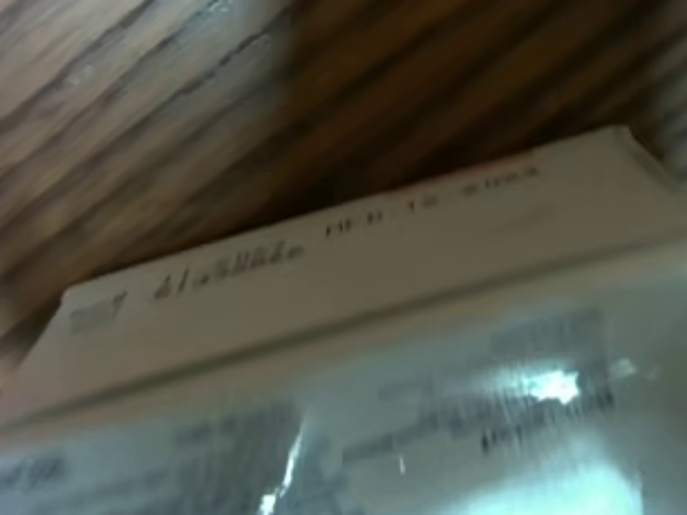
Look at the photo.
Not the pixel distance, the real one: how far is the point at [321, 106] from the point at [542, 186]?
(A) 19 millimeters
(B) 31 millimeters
B
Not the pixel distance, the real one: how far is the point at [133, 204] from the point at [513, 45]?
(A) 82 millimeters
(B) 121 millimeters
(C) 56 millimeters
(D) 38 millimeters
C
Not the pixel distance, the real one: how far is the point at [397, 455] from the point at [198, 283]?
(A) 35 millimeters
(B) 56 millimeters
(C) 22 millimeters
A
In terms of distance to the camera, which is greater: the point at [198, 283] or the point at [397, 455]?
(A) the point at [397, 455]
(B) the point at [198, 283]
B
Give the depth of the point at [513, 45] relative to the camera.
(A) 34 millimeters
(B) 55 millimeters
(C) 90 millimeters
C
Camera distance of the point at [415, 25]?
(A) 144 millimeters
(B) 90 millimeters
B
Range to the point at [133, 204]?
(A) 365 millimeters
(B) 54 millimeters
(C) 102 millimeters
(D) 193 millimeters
C
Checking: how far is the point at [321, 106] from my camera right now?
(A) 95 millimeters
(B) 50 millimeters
A
